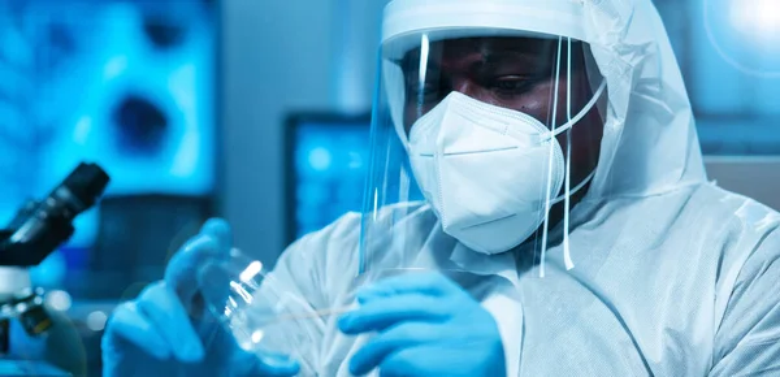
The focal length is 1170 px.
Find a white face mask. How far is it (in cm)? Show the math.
Position in the image: (489, 170)
Edges: (414, 129), (551, 204)
Size in pixels = sqrt((551 - 414)^2 + (204 - 129)^2) = 156 px
True size: about 13.7 cm
Distance = focal length * true size / size in pixels = 1170 * 13.7 / 156 = 102.8 cm
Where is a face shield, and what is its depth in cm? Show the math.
Position in the image: (480, 144)
Edges: (360, 261), (584, 43)
Size in pixels = sqrt((584 - 360)^2 + (261 - 43)^2) = 313 px
True size: about 28.0 cm
Distance = focal length * true size / size in pixels = 1170 * 28.0 / 313 = 104.7 cm
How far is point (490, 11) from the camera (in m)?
1.03
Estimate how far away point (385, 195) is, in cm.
106.7
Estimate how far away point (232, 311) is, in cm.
99.1
